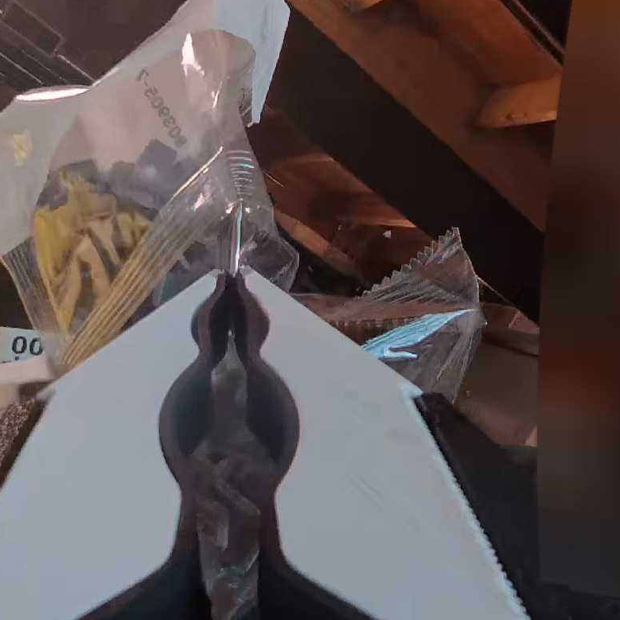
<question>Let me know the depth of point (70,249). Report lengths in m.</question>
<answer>0.158 m.</answer>
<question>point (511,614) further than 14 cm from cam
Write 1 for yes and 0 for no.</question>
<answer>0</answer>
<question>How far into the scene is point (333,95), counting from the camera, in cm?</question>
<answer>439.5 cm.</answer>
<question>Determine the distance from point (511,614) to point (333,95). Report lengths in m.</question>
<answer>4.561 m.</answer>
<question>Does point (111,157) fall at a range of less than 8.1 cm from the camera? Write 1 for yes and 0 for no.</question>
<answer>0</answer>
